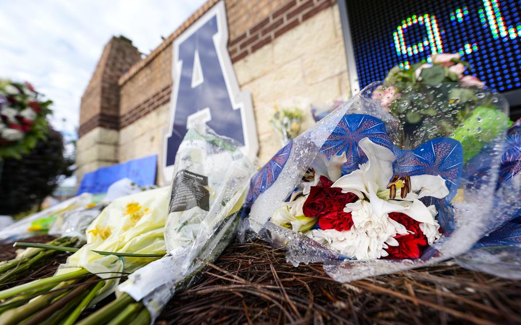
- grip width for the red carnation at <328, 206>: 0.066 metres.
- real distance the bouquet of flowers at <377, 190> to the red carnation at <328, 206>: 0.062 metres.
- the bouquet of flowers at <377, 190> physical width: 0.314 metres.
- camera range to the bouquet of flowers at <377, 190>: 0.302 metres.
